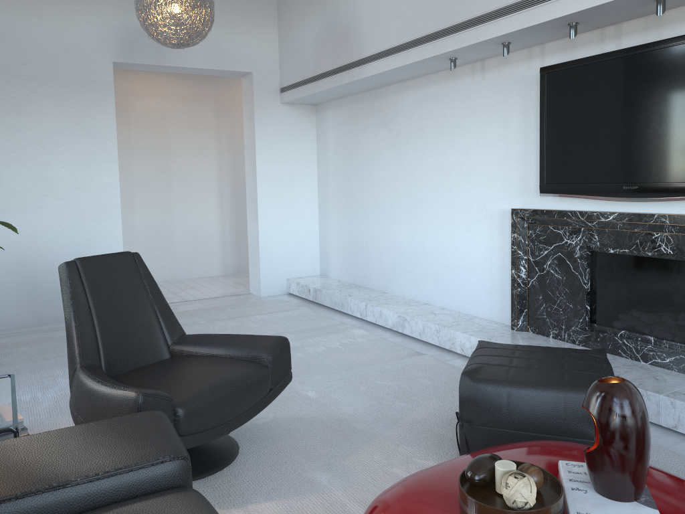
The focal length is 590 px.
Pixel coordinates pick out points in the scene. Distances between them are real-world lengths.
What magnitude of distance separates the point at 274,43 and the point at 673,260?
163 inches

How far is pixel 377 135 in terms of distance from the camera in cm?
506

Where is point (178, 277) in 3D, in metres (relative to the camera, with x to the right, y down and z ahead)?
(-1.94, 0.52, 7.03)

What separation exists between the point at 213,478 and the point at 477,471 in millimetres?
1187

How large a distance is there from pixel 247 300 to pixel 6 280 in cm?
202

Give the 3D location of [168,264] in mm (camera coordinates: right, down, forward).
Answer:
(-2038, 369, 6960)

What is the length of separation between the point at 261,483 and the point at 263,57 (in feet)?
14.5

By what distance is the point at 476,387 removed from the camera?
2.21m

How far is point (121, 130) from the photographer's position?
6.60 meters

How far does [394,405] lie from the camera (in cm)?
294

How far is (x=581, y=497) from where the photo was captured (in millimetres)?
1432

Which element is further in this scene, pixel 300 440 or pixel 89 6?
pixel 89 6

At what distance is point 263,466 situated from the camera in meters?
2.31

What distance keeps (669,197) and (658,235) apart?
0.77 ft

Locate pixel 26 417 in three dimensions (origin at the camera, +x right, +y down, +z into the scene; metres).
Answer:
(-1.54, 0.89, 2.88)

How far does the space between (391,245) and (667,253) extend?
7.82 ft

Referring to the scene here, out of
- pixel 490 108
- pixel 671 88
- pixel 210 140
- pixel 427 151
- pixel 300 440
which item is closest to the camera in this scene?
pixel 300 440

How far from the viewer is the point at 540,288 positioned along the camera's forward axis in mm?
3572

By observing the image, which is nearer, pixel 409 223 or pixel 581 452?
pixel 581 452

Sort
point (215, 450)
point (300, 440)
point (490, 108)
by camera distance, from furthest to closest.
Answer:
point (490, 108)
point (300, 440)
point (215, 450)

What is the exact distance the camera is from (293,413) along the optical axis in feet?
9.33

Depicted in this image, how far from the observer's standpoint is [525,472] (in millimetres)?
1410

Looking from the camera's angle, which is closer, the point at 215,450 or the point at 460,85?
the point at 215,450
